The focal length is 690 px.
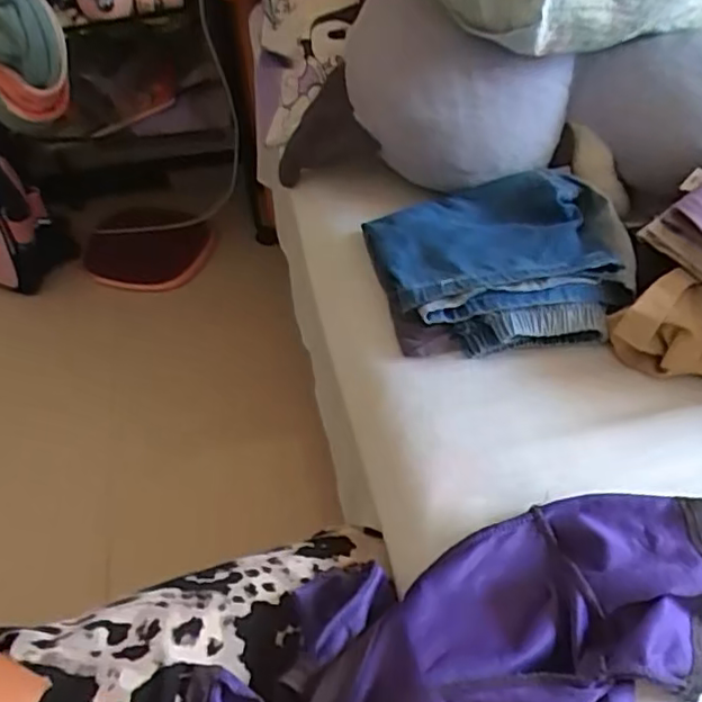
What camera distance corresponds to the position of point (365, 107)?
720 mm

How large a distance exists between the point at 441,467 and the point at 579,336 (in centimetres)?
18.0

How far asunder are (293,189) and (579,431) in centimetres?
42.9

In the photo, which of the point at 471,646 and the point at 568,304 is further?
the point at 568,304

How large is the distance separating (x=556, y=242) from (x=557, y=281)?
0.045 m

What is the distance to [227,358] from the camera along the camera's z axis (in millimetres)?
1648

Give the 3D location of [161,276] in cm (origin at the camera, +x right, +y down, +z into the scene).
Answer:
(-41.9, -16.5, 151.4)

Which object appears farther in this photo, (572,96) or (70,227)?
(70,227)

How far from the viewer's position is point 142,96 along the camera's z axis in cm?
128.1

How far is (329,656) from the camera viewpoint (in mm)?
437

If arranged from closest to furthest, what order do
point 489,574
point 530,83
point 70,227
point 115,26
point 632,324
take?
point 489,574, point 632,324, point 530,83, point 115,26, point 70,227

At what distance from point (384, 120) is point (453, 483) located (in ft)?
1.247

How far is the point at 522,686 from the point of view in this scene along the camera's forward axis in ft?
1.300

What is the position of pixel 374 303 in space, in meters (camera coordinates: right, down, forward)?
(0.024, -0.049, 0.703)

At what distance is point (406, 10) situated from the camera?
0.708 m

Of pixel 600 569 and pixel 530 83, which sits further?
pixel 530 83

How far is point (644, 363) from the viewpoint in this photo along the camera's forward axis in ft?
1.883

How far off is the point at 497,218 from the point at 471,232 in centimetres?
3.6

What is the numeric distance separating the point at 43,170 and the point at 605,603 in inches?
64.09

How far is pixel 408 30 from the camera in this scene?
2.262ft

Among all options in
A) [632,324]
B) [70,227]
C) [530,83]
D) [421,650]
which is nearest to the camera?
[421,650]

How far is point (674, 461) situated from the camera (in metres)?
0.522

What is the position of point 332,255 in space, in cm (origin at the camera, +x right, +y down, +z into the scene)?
(-2.0, -10.5, 75.3)
